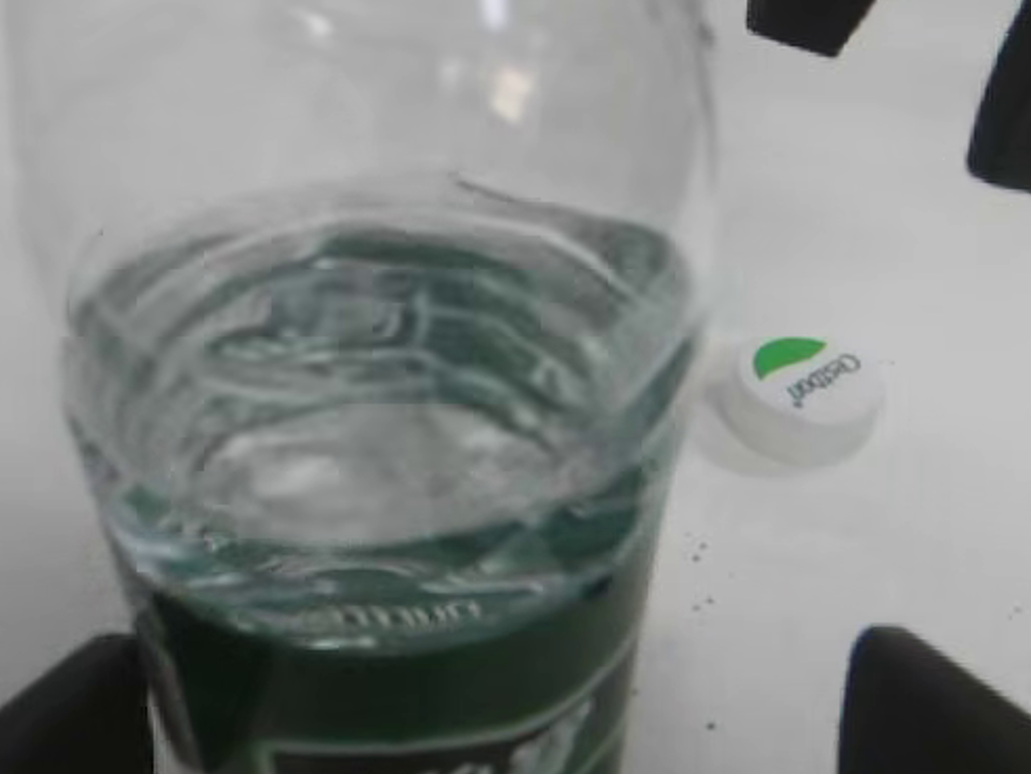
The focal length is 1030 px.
Kindly provide the distance between the bottle at pixel (369, 190) and the white cap at pixel (802, 400).
A. 14.4cm
B. 7.6cm
C. 27.5cm
Answer: A. 14.4cm
To grasp the white cap, what opening width is needed?
A. 3.0cm
B. 5.0cm
Answer: A. 3.0cm
Can you see whether the white cap or the bottle at pixel (369, 190) is farther from the camera?
A. the white cap
B. the bottle
Answer: B. the bottle
